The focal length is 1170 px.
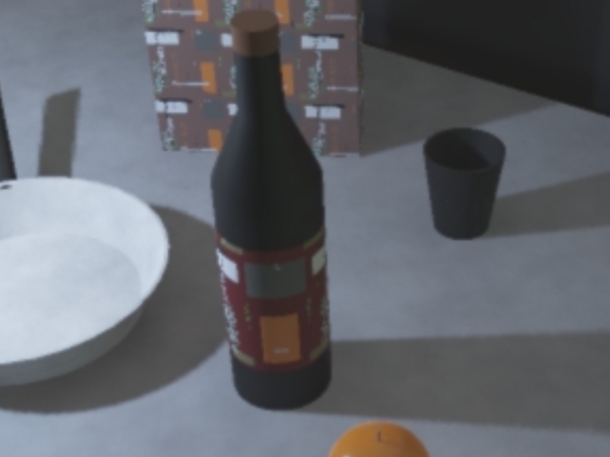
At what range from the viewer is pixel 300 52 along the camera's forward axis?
3.541ft

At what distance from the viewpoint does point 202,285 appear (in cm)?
99.5

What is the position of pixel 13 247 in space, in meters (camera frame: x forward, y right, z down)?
(1.043, -0.254, 0.017)

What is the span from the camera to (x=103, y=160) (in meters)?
1.157

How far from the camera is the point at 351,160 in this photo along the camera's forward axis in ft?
3.734

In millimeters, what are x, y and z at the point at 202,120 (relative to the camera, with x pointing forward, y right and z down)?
(1138, -98, -104)

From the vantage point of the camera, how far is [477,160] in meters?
1.037

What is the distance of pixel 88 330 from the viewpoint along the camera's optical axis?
950 mm

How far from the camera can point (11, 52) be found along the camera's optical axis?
1343mm

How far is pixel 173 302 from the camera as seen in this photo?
979mm

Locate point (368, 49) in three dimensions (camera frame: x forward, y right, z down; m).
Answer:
(1.317, 0.072, -0.201)

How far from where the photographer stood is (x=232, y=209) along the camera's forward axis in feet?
2.526
